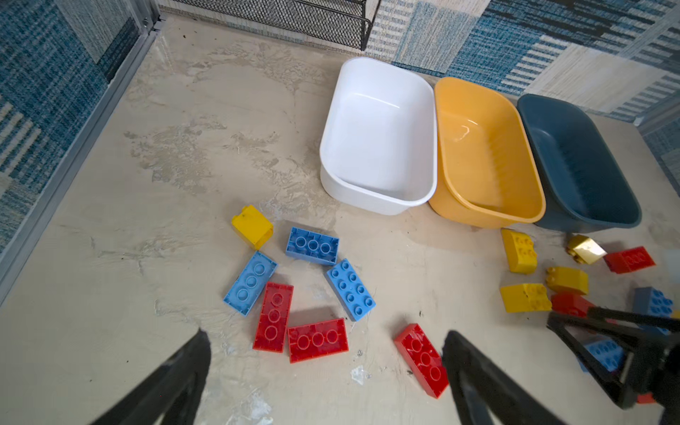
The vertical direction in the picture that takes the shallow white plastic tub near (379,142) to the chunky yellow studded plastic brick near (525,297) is down.
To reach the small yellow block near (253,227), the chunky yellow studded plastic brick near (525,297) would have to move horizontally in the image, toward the left.
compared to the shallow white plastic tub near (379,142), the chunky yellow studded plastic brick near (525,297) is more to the right in this shot.
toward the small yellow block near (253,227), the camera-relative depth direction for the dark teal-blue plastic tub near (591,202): closer
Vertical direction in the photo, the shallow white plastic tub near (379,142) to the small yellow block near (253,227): down.
